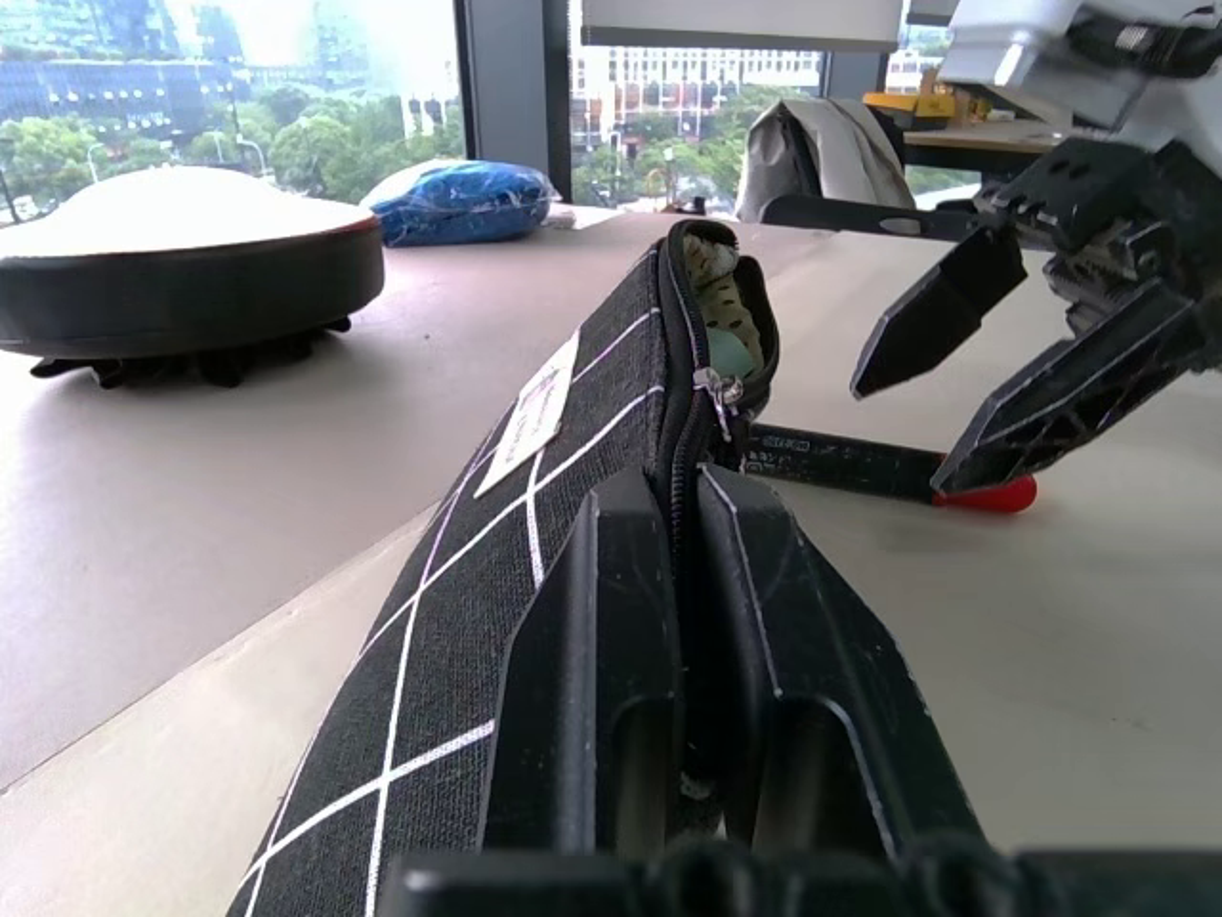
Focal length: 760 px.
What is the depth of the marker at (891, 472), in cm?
27.8
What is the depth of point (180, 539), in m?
0.254
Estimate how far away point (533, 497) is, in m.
0.135
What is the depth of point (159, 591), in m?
0.230
